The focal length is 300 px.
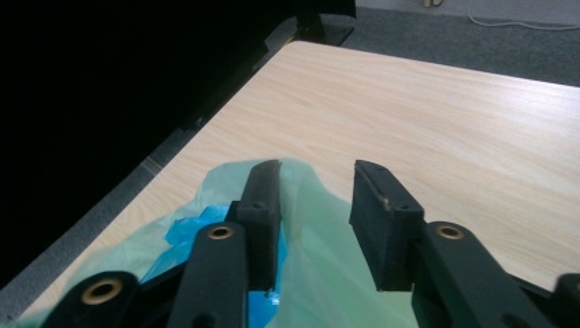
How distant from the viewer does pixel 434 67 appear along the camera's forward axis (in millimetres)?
349

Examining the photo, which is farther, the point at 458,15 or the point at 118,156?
the point at 458,15

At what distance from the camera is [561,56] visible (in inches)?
41.06

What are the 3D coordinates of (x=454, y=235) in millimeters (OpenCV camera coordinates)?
(38, 17, 69)

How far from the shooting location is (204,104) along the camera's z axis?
4.362 ft

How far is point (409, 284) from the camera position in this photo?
0.079 m

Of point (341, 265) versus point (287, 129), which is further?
point (287, 129)

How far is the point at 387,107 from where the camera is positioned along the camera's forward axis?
33.6 cm

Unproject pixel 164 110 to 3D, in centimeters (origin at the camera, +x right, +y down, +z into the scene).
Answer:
(-50.4, -21.8, 119.9)

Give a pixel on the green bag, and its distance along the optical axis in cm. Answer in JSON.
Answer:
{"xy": [322, 267], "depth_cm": 25.4}

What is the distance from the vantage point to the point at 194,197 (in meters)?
0.346

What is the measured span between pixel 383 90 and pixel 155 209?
1.011ft

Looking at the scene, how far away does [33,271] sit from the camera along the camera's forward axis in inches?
46.93

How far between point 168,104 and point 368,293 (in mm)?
1165

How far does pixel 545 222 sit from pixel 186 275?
0.891 feet

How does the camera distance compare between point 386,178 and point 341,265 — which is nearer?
point 386,178

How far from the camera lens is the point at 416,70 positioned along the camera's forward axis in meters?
0.355

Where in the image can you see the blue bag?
(185, 231)

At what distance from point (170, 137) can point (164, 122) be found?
0.212 m
